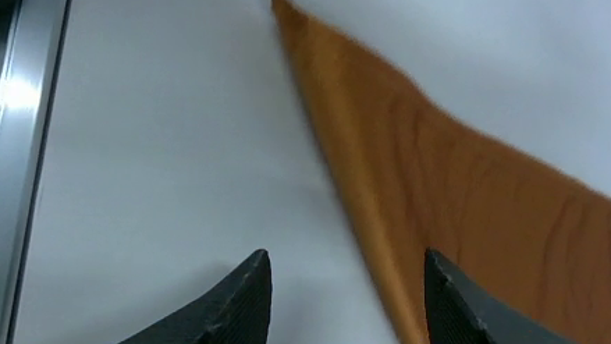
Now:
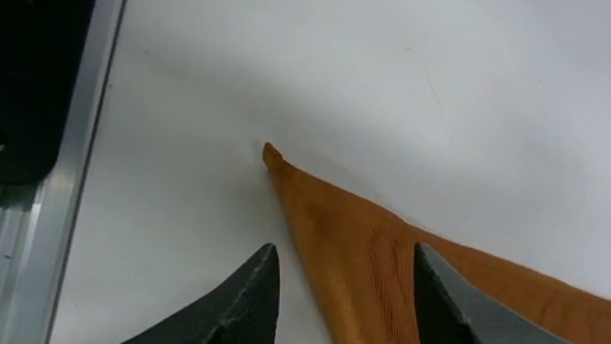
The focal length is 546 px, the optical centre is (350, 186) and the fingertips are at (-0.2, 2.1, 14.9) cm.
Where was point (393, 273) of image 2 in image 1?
[413, 151]
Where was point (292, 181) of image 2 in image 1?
[303, 33]
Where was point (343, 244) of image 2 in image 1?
[360, 108]
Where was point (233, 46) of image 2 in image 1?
out of view
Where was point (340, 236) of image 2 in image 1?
[357, 98]
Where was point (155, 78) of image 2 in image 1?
out of view
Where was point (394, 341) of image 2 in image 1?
[413, 222]
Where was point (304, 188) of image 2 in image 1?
[316, 42]
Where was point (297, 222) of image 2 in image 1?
[307, 80]
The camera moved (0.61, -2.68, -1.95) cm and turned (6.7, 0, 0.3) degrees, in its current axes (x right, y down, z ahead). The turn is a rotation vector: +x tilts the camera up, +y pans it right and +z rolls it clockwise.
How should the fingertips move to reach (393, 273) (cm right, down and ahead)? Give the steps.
Match in image 1: (413, 151)
Lens distortion: small
With the camera's turn undone = (413, 151) rotated by (-6.7, 0, -0.3) degrees = (413, 215)
Disparity in y = 215 - 273 = -58 px
Pixels from centre = 215 - 186 = 29 px
Depth = (focal length * move down - pixels from centre * move ahead) / disparity = (546 * (-2.68) - 29 * (-1.95)) / (-58) = (-1463.28 - (-56.55)) / (-58) = -1406.73 / (-58) = 24.3 cm
Right of the camera = (x - centre x) * depth / focal length = (393 - 350) * 24.3 / 546 = 1.9 cm
Down from the camera = (y - centre y) * depth / focal length = (273 - 186) * 24.3 / 546 = 3.9 cm
From the fingertips = (right, down, depth) - fingertips = (1.9, 3.9, 24.3) - (-0.2, 2.1, 14.9) = (2.1, 1.8, 9.4) cm
Between the fingers? no
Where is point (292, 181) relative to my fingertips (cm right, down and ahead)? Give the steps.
Match in image 1: (303, 33)
Lens distortion: small
With the camera's turn undone = (303, 33) rotated by (-6.7, 0, -0.3) degrees = (304, 100)
Disparity in y = 100 - 181 = -81 px
Pixels from centre = 100 - 186 = -86 px
Depth = (focal length * move down - pixels from centre * move ahead) / disparity = (546 * (-2.68) - (-86) * (-1.95)) / (-81) = (-1463.28 - 167.7) / (-81) = -1630.98 / (-81) = 20.1 cm
Right of the camera = (x - centre x) * depth / focal length = (292 - 350) * 20.1 / 546 = -2.1 cm
Down from the camera = (y - centre y) * depth / focal length = (181 - 186) * 20.1 / 546 = -0.2 cm
From the fingertips = (right, down, depth) - fingertips = (-2.1, -0.2, 20.1) - (-0.2, 2.1, 14.9) = (-1.9, -2.3, 5.2) cm
Between the fingers? no
